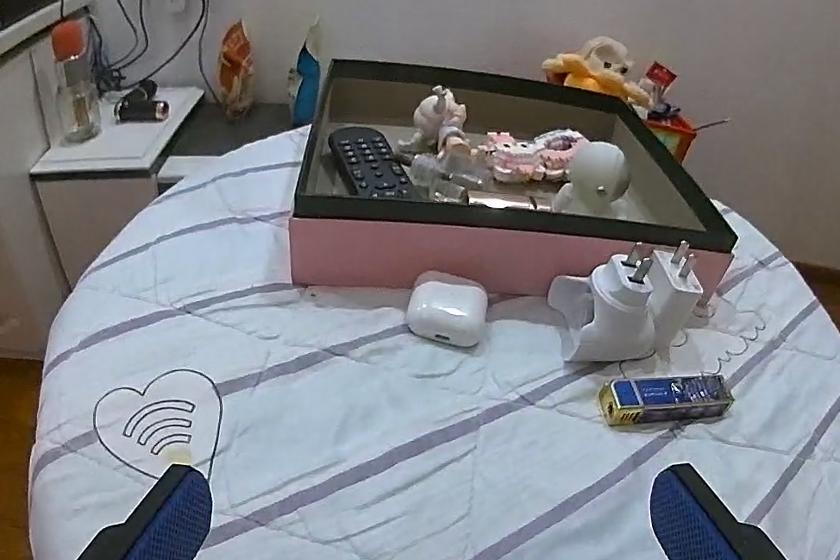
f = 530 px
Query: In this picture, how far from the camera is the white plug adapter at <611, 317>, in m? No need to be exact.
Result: I'd estimate 0.27 metres.
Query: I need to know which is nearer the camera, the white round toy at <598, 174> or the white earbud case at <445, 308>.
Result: The white earbud case, I think.
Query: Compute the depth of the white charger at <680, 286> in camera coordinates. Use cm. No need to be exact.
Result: Estimated at 28 centimetres.
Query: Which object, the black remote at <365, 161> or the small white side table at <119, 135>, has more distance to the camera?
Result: The small white side table sits farther back.
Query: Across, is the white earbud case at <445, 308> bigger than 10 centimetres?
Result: Nope
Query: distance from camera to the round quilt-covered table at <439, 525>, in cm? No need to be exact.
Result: It's 21 centimetres away.
